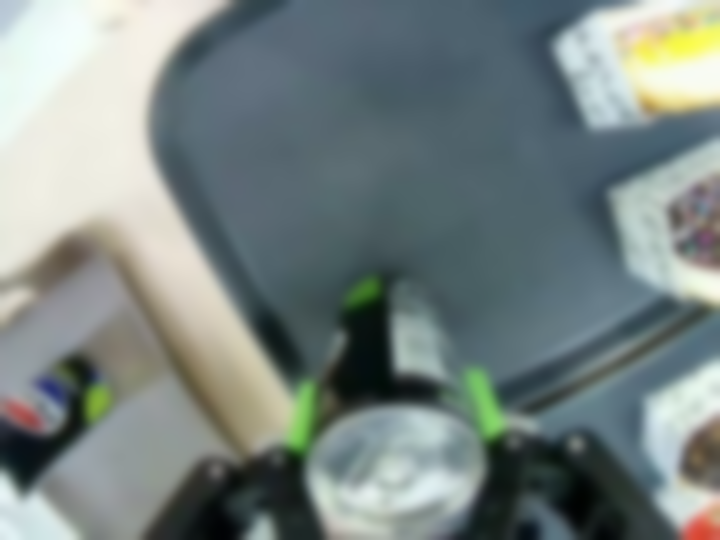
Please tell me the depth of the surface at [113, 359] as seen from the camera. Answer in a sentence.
The surface at [113, 359] lies at roughly 241 mm from the camera.

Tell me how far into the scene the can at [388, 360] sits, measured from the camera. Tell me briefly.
The depth of the can at [388, 360] is 120 mm.

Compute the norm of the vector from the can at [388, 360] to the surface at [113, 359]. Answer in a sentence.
distance from the can at [388, 360] to the surface at [113, 359] is roughly 217 mm

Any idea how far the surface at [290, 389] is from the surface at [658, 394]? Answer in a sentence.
Between the surface at [290, 389] and the surface at [658, 394], the distance is 252 mm.

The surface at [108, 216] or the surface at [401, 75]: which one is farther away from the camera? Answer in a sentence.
Between the surface at [108, 216] and the surface at [401, 75], the object deeper in the scene is the surface at [108, 216].

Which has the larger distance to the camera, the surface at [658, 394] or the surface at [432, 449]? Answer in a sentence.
Checking the surface at [658, 394] against the surface at [432, 449], the farther from the camera turns out to be the surface at [658, 394].

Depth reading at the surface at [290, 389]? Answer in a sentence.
In camera coordinates, the surface at [290, 389] has a depth of 226 mm.

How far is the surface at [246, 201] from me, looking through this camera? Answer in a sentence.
Along the camera's viewing axis, the surface at [246, 201] is 206 mm out.

